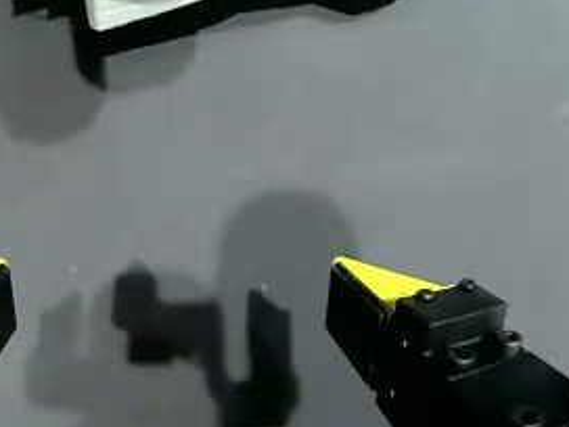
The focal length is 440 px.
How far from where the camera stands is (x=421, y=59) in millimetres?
267

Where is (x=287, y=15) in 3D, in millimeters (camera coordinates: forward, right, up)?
(258, 5, 121)

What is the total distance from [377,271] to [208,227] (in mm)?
128

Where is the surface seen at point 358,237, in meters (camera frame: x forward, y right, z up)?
(0.242, 0.041, -0.014)

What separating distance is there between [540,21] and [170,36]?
0.958 ft

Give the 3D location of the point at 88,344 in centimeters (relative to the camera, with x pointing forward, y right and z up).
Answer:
(20.9, -9.6, -7.3)

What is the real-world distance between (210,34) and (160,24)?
0.106 ft

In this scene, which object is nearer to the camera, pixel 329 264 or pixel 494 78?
pixel 329 264

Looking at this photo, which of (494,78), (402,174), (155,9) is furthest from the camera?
(494,78)

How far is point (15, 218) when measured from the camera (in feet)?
0.691

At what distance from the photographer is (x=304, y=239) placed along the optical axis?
23.6 cm

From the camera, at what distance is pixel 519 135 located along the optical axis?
27.1 centimetres

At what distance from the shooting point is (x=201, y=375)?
0.217 m

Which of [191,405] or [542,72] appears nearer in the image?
[191,405]

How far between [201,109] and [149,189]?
5.3 cm

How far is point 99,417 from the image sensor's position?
0.203m

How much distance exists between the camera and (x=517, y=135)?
10.65 inches

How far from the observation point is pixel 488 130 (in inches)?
10.51

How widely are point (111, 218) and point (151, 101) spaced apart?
7.0 centimetres

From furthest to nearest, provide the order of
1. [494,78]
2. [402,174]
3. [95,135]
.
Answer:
[494,78] → [402,174] → [95,135]

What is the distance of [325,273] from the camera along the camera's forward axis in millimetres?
235

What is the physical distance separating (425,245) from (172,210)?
0.469 ft

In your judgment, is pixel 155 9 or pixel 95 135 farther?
pixel 95 135
